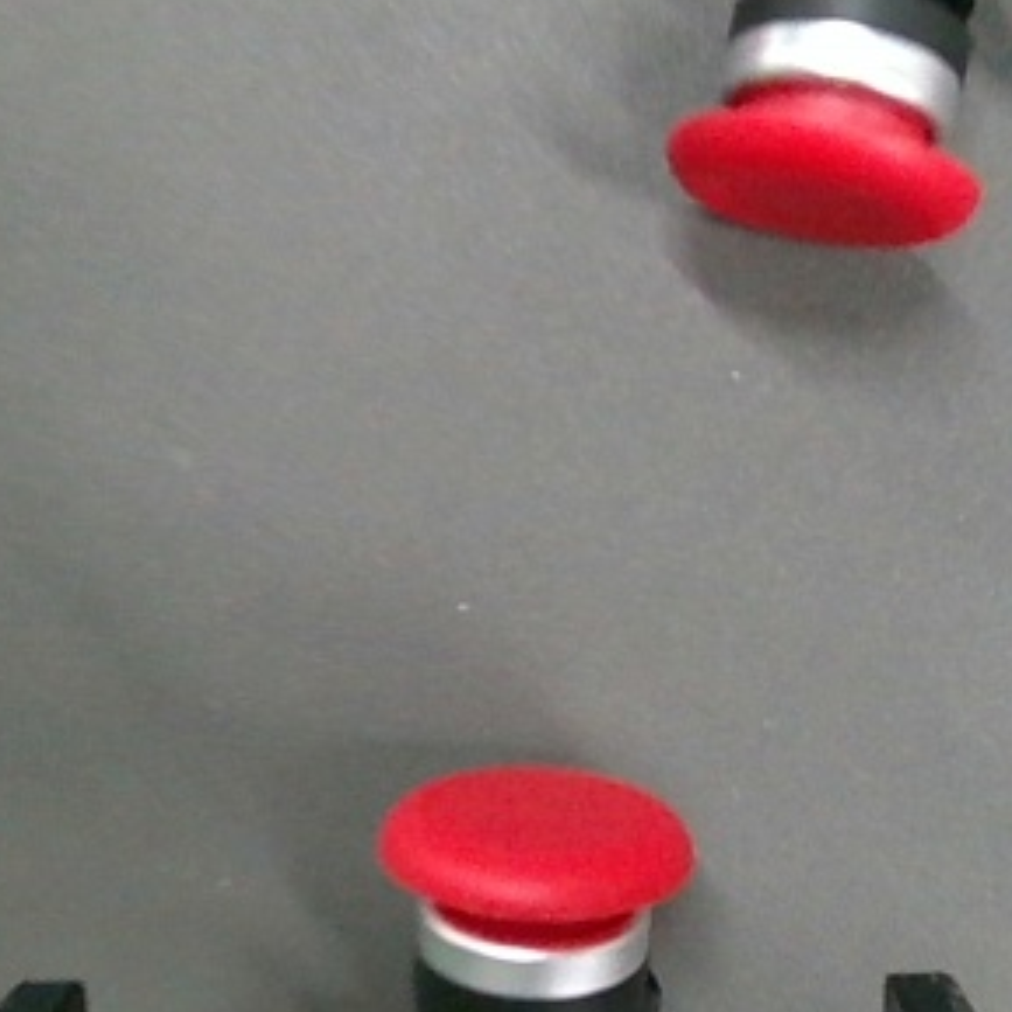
Question: Need depth of the red-capped button located at x=814, y=162 from the camera.
Answer: It's 15.7 cm away.

Question: What size is the red-capped button located at x=814, y=162 along its longest edge?
Answer: Around 3.7 cm long.

